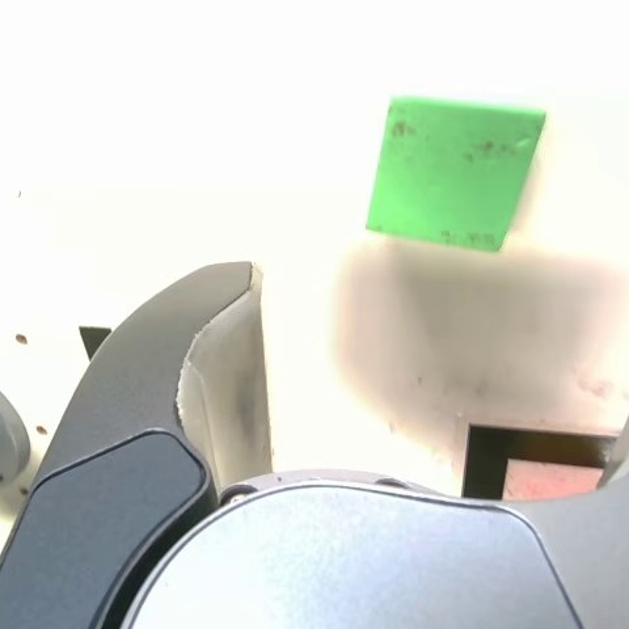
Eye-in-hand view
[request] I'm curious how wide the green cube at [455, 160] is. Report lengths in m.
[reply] 0.039 m
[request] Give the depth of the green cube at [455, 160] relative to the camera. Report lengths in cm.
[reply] 14.3 cm
